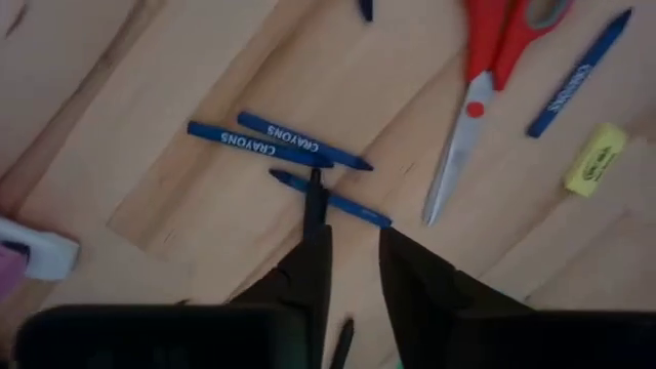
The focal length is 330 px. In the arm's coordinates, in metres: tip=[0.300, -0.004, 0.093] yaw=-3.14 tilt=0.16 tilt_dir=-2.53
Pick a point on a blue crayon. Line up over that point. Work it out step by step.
Blue crayon: pixel (199, 129)
Where the gripper would land: (325, 174)
Offset right in the image ≈ -0.073 m
Offset up in the image ≈ 0.030 m
Image right, in the arm's axes = (cos(yaw), sin(yaw)) = (cos(-3.14), sin(-3.14)) = (-1.000, -0.002)
Image up, in the arm's axes = (-sin(yaw), cos(yaw)) = (0.002, -1.000)
Move = offset right × image right + offset up × image up = -0.073 × (-1.000, -0.002) + 0.030 × (0.002, -1.000) = (0.073, -0.030) m
Goal = tip + move = (0.300, -0.004) + (0.073, -0.030) = (0.373, -0.034) m
Length of the move = √(0.073² + (-0.030)²) = 0.079 m
Lined up before moving (within 0.02 m)? 0.079 ≥ 0.02, so no
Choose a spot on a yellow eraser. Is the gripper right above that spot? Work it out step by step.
Yellow eraser: pixel (605, 147)
Where the gripper would land: (325, 174)
Offset right in the image ≈ 0.193 m
Offset up in the image ≈ 0.015 m
Image right, in the arm's axes = (cos(yaw), sin(yaw)) = (cos(-3.14), sin(-3.14)) = (-1.000, -0.002)
Image up, in the arm's axes = (-sin(yaw), cos(yaw)) = (0.002, -1.000)
Move = offset right × image right + offset up × image up = 0.193 × (-1.000, -0.002) + 0.015 × (0.002, -1.000) = (-0.193, -0.015) m
Goal = tip + move = (0.300, -0.004) + (-0.193, -0.015) = (0.107, -0.019) m
Length of the move = √((-0.193)² + (-0.015)²) = 0.194 m
Lined up (within 0.02 m)? 0.194 ≥ 0.02, so no
